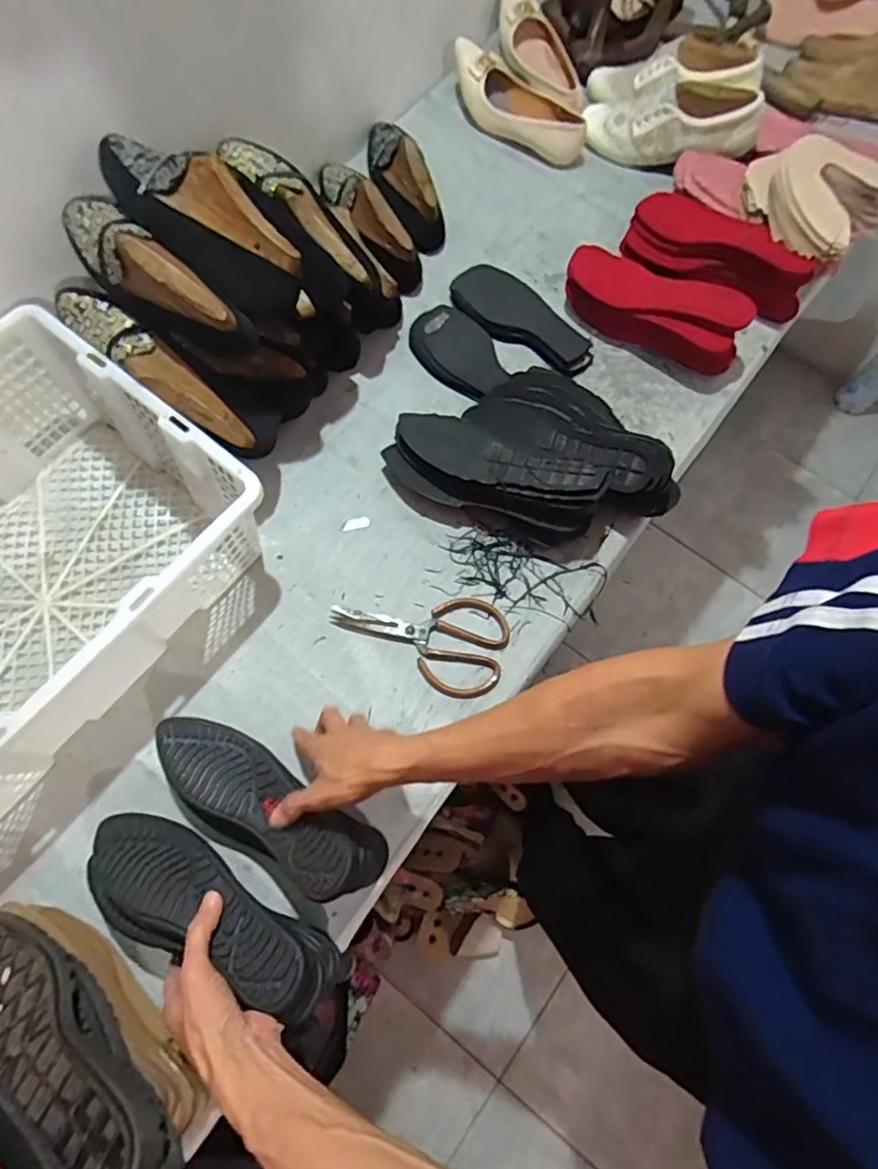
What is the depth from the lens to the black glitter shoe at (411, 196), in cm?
88.0
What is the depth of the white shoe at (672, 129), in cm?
90.0
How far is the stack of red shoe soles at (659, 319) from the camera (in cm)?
80.3
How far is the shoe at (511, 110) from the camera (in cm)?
93.2
